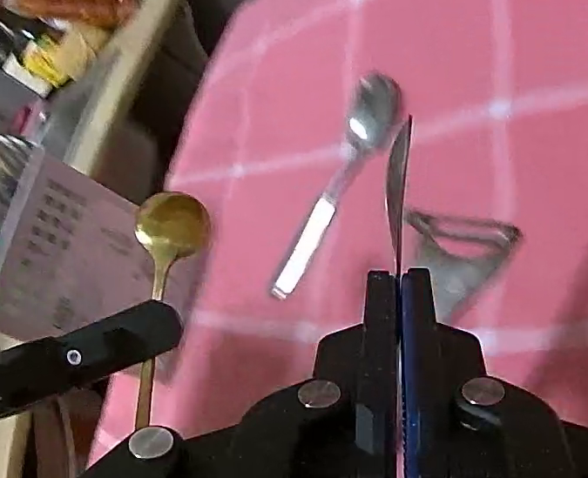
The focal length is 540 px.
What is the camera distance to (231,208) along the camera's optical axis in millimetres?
357

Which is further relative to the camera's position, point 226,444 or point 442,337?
point 442,337

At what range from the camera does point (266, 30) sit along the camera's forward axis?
39.4 cm

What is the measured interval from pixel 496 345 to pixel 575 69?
12.0cm

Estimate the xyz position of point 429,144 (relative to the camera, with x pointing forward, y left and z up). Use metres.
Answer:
(0.248, -0.064, 0.045)

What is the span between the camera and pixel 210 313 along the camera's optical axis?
1.085 ft

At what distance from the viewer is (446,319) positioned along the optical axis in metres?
0.21

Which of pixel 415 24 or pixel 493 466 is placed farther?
pixel 415 24

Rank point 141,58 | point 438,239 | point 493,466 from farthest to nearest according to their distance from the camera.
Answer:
point 141,58, point 438,239, point 493,466

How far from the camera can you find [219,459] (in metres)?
0.08

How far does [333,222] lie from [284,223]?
40mm

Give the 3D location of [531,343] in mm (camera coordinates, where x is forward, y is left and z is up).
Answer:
(175, -82, -40)

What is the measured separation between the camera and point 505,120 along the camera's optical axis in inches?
8.54

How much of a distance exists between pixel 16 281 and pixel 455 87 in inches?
10.16

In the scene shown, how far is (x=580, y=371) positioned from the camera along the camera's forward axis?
0.507ft

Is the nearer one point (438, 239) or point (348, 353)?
point (348, 353)

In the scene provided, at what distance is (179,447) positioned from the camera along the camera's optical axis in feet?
0.24

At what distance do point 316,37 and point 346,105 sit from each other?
0.07m

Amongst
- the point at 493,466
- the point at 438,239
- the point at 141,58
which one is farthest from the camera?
the point at 141,58

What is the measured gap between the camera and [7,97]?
37.86 inches

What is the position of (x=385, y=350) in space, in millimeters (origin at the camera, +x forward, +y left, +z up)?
(93, -16, -20)

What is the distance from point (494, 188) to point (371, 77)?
0.326 feet

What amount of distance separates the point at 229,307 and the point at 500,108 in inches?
7.52
